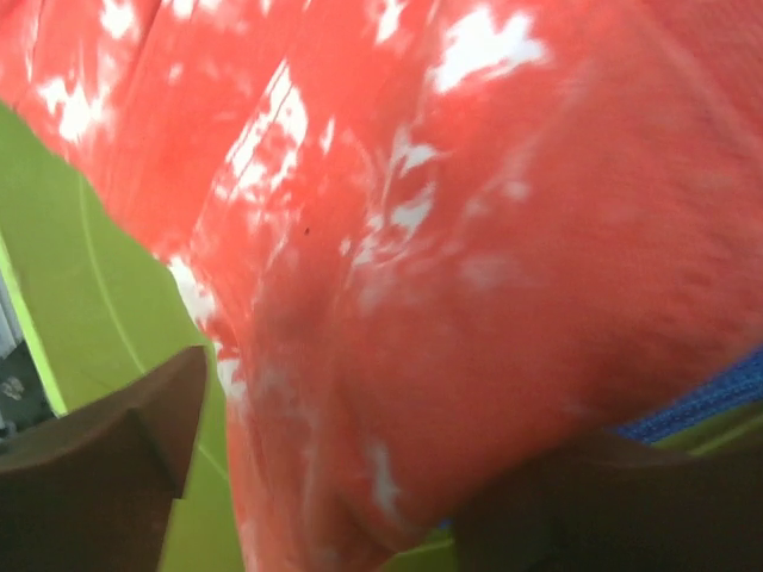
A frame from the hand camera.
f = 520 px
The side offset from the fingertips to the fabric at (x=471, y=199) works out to 1.2 in right.
